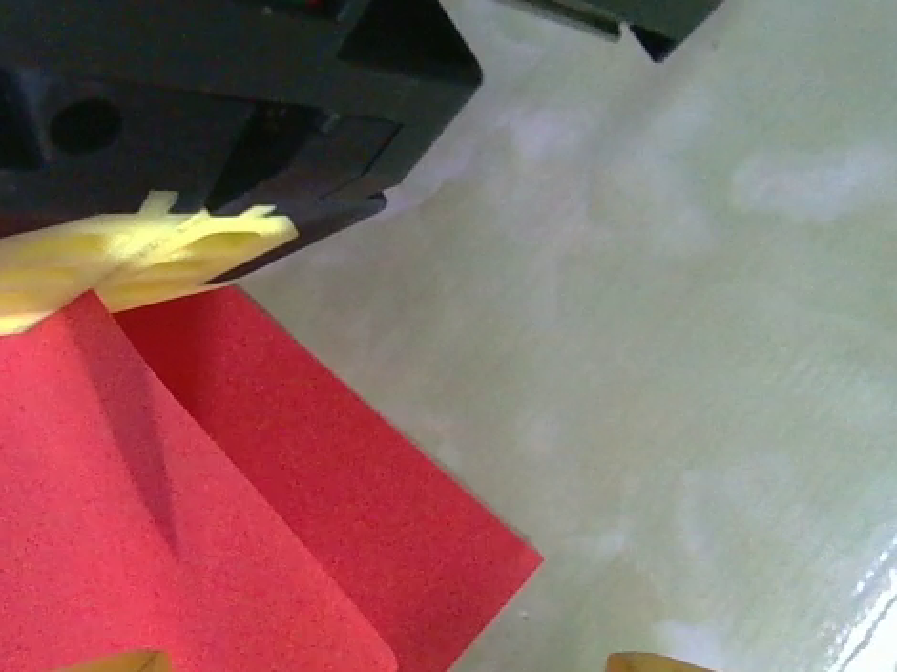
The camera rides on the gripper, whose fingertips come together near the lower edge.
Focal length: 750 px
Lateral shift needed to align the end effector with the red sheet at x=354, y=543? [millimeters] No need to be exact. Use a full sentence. The off-center distance of the red sheet at x=354, y=543 from the gripper centerline is 6 millimeters left.
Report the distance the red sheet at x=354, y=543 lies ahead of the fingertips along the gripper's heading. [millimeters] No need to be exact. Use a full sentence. Projected onto the approach axis, the distance from the fingertips to the red sheet at x=354, y=543 comes to 42 millimeters.
